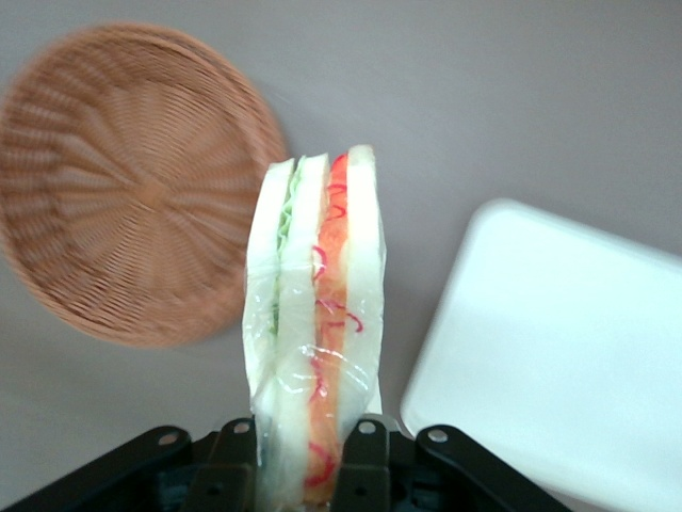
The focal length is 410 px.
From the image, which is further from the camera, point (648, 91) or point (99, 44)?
point (648, 91)

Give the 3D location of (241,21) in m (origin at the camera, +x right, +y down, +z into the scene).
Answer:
(-0.100, -0.234, 0.402)

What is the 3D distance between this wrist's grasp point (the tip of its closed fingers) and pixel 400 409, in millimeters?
315

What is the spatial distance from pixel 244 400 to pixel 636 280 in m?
0.43

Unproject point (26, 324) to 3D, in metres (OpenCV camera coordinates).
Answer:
(-0.357, 0.071, 0.461)

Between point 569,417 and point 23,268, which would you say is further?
point 569,417

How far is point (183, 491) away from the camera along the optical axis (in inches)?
4.01

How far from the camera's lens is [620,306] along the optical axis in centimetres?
41.8

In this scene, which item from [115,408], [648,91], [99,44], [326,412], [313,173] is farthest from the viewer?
[115,408]

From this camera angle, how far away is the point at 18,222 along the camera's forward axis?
401 millimetres

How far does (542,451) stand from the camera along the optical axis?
1.462 feet

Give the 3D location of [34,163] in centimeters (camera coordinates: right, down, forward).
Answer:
(-30.4, -9.6, 40.4)

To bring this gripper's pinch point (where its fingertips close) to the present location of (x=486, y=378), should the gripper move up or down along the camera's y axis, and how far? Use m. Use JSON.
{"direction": "down", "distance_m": 0.071}

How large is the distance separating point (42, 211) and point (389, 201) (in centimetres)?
35.2

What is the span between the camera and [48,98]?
38.5 cm

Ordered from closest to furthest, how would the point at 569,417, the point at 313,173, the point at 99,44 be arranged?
the point at 313,173, the point at 99,44, the point at 569,417

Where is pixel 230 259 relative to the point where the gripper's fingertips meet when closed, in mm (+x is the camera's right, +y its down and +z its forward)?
(-103, -54, 255)

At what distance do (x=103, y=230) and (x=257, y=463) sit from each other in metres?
0.40

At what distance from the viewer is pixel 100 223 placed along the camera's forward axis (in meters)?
0.42

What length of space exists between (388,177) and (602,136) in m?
0.21

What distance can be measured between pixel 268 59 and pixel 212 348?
0.31m

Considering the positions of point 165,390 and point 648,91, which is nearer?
point 648,91

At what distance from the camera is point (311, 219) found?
0.14 metres

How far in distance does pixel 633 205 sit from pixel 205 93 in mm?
432

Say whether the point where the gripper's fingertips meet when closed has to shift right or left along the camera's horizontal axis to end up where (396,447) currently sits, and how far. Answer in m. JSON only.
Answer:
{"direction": "right", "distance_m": 0.027}

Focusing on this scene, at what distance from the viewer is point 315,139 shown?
0.41 metres

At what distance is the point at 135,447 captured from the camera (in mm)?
106
